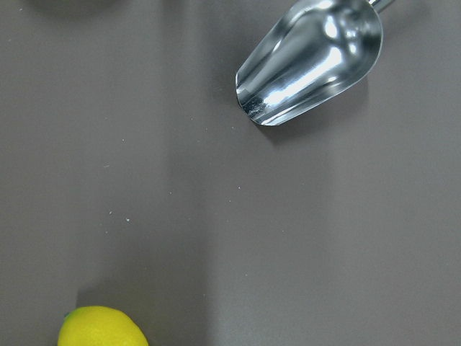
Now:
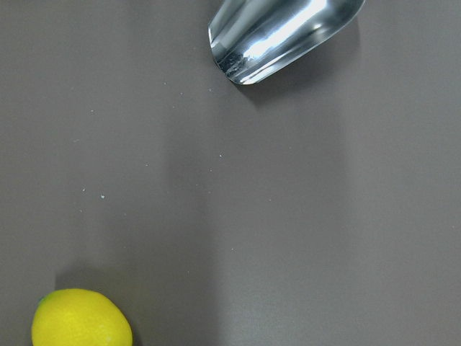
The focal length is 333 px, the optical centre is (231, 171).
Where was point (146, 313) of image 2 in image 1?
[162, 333]
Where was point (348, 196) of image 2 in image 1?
[353, 231]
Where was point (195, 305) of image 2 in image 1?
[209, 326]
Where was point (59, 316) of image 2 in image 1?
[86, 332]
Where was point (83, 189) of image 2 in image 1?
[110, 212]
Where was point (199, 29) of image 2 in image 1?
[227, 73]
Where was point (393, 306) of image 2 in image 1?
[391, 335]
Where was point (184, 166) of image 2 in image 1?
[205, 195]
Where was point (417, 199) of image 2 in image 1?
[414, 236]
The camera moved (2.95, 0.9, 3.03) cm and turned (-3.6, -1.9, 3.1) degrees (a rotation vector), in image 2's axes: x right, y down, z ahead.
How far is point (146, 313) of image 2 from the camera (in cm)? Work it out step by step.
Match in image 1: (162, 333)
Lens distortion: small
Without the rotation = (162, 333) rotated by (3.6, 1.9, -3.1) degrees = (183, 310)
Shift in x = 183 - 146 = 37 px
Pixels from centre = 183 - 231 = -48 px
Depth = (focal length * move right - pixels from centre * move ahead) / shift = (333 * 2.95 - (-48) * 3.03) / 37 = (982.35 - (-145.44)) / 37 = 1127.79 / 37 = 30.5 cm
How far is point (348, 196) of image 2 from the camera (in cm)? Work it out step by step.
Match in image 1: (353, 231)
Lens distortion: small
Without the rotation = (353, 231) rotated by (3.6, 1.9, -3.1) degrees = (367, 203)
Shift in x = 367 - 348 = 19 px
Pixels from centre = 367 - 231 = 136 px
Depth = (focal length * move right - pixels from centre * move ahead) / shift = (333 * 2.95 - 136 * 3.03) / 19 = (982.35 - 412.08) / 19 = 570.27 / 19 = 30.0 cm
